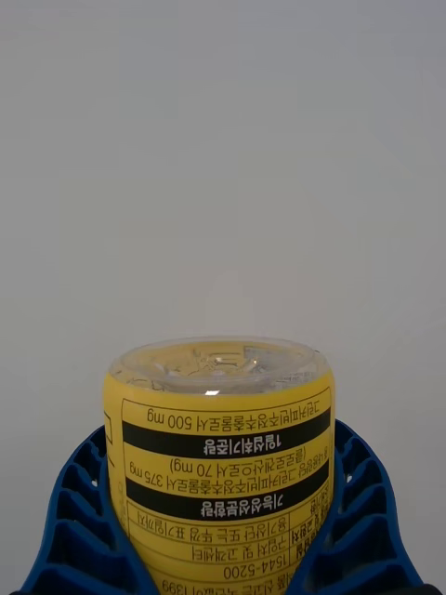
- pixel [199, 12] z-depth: 0.237 metres
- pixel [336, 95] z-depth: 0.227 metres
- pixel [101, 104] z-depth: 0.234 metres
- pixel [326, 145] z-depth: 0.224 metres
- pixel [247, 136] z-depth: 0.227 metres
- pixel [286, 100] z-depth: 0.228 metres
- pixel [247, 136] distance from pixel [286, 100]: 0.034 metres
